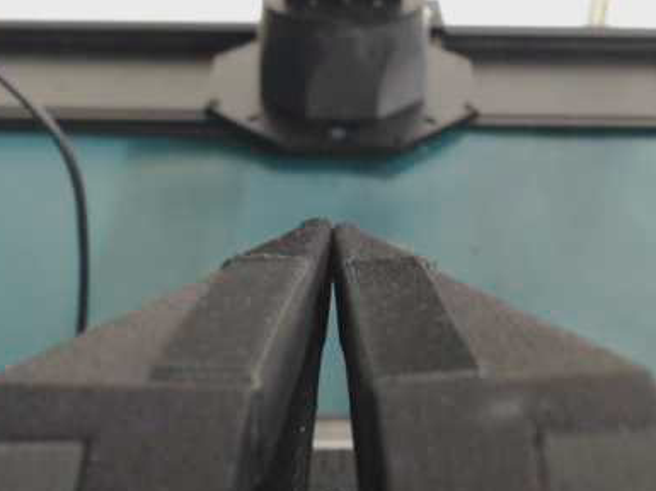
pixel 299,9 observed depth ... 69cm
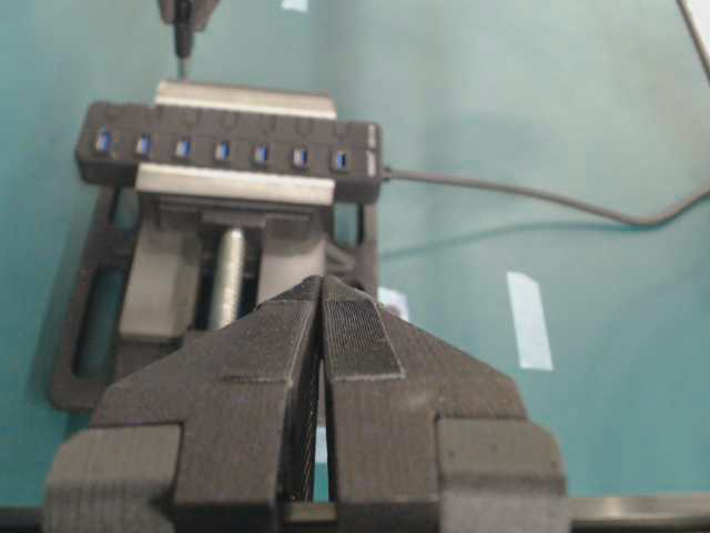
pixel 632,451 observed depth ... 35cm
